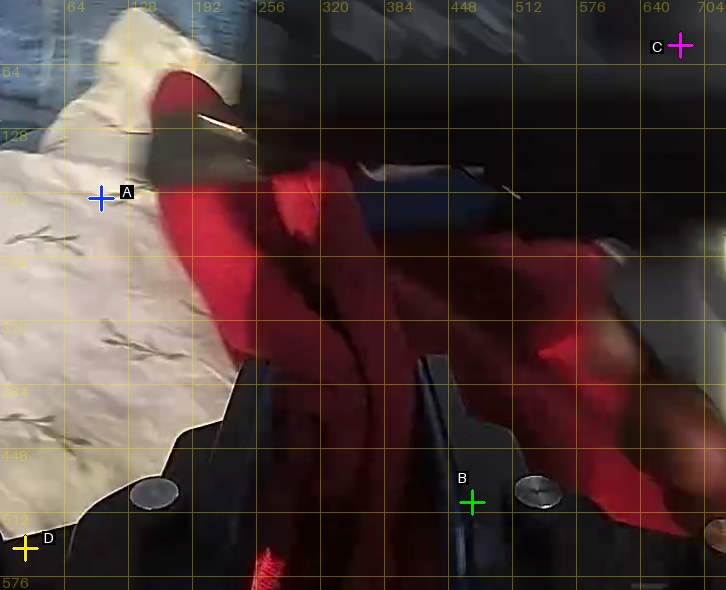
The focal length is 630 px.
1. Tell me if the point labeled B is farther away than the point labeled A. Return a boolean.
false
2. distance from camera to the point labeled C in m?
0.062 m
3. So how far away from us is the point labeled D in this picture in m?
0.074 m
